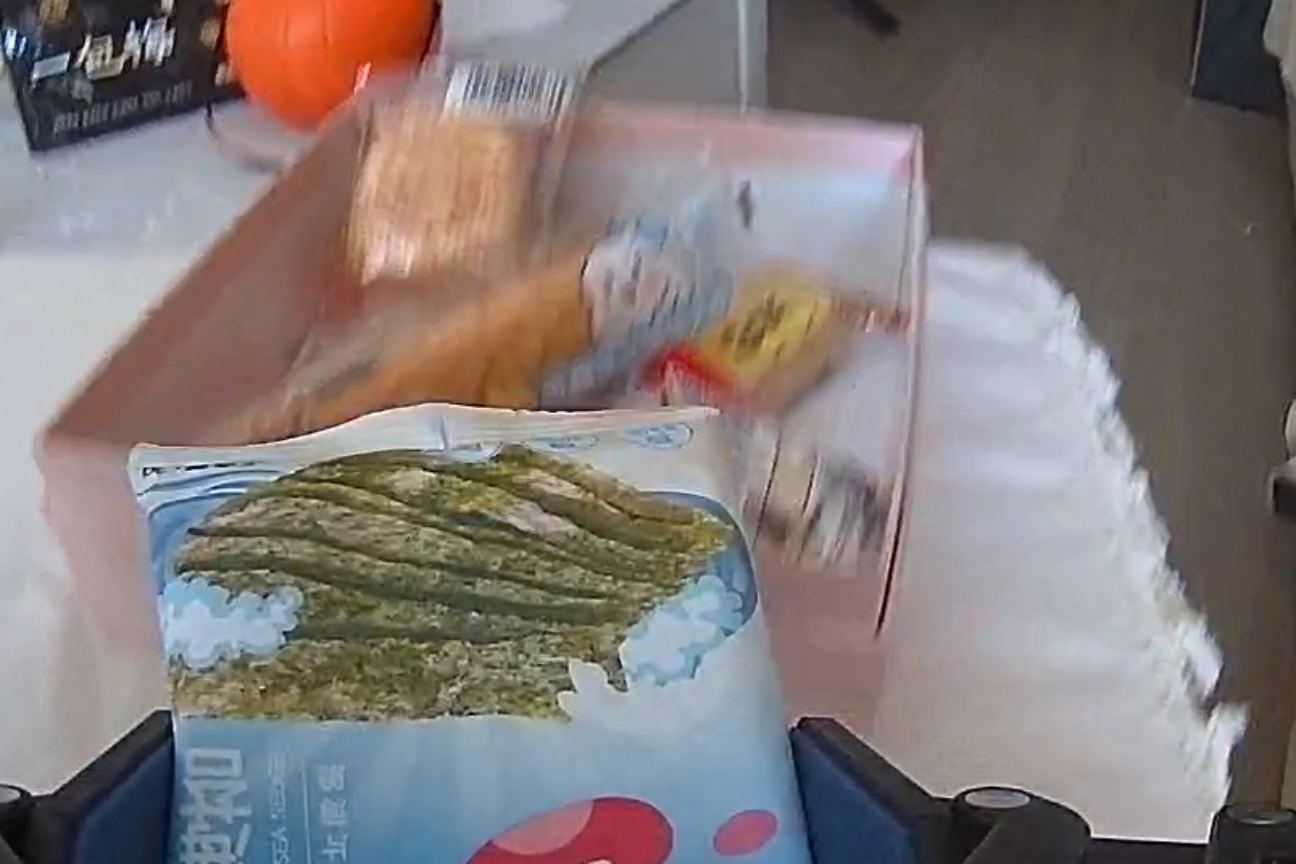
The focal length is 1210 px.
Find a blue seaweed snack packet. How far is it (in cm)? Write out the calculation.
Position in the image: (486, 816)
Endpoints: (176, 777), (787, 746)
Size in the image = sqrt((787 - 176)^2 + (777 - 746)^2) = 612 px
Real size ≈ 6.5 cm
Distance = focal length * real size / size in the image = 1210 * 6.5 / 612 = 12.9 cm
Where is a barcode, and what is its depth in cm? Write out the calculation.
Position in the image: (476, 89)
Endpoints: (448, 83), (571, 99)
Size in the image = sqrt((571 - 448)^2 + (99 - 83)^2) = 124 px
Real size ≈ 3.9 cm
Distance = focal length * real size / size in the image = 1210 * 3.9 / 124 = 38.1 cm
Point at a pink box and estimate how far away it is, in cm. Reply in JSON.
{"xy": [835, 197], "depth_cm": 36.0}
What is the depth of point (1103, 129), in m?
1.630
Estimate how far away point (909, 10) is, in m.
2.017
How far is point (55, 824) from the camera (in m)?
0.102
